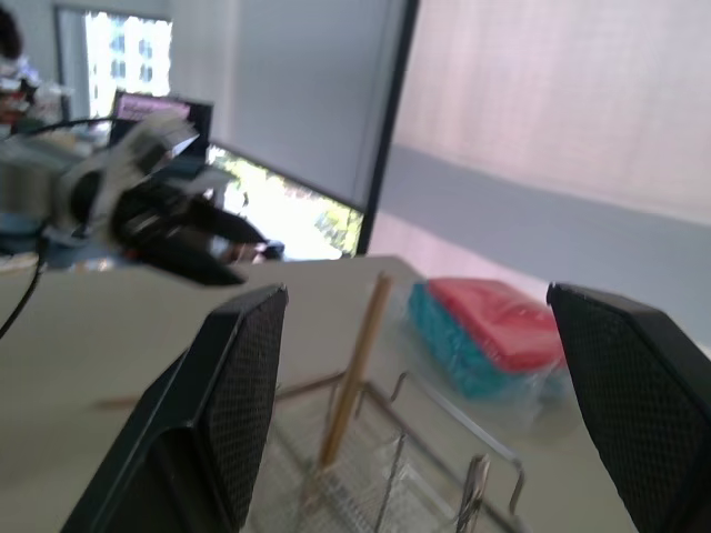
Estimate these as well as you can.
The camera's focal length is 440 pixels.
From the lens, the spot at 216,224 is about 36.1 cm away.
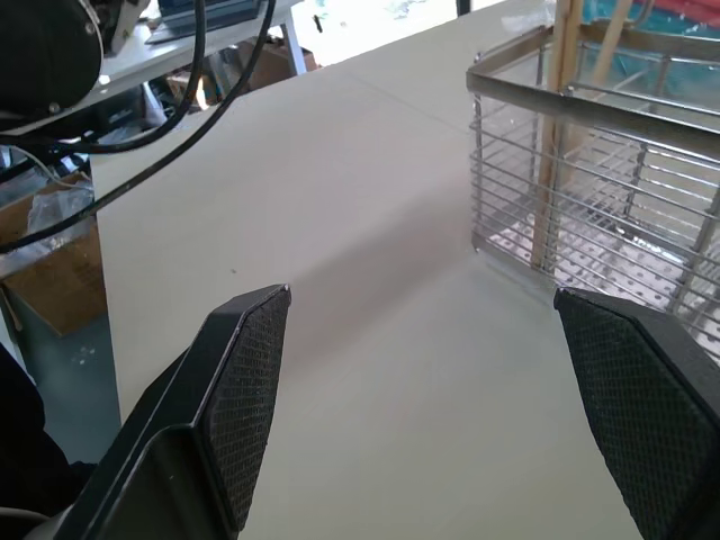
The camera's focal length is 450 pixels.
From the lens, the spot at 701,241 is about 19.1 cm away.
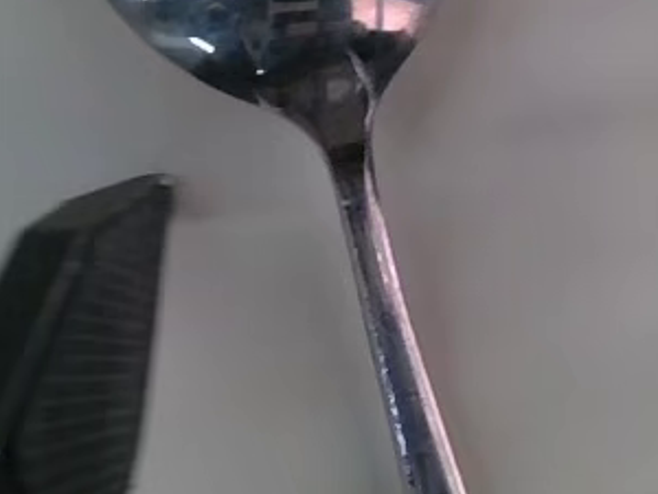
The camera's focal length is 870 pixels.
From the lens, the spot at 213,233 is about 10.5 cm away.
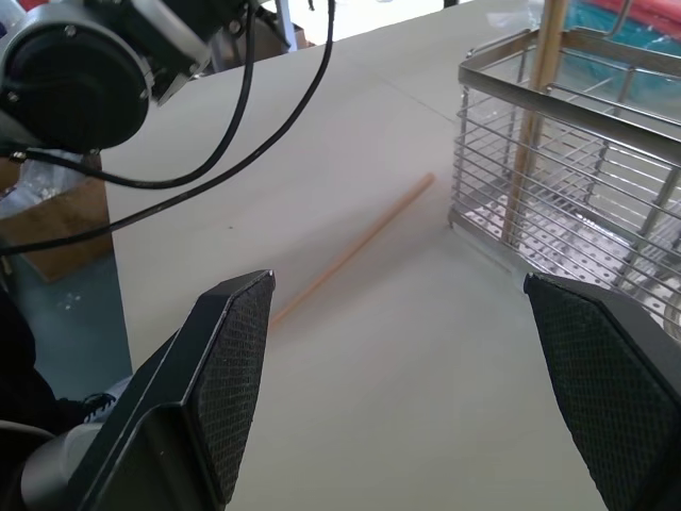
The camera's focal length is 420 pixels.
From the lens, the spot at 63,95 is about 20.5 cm away.
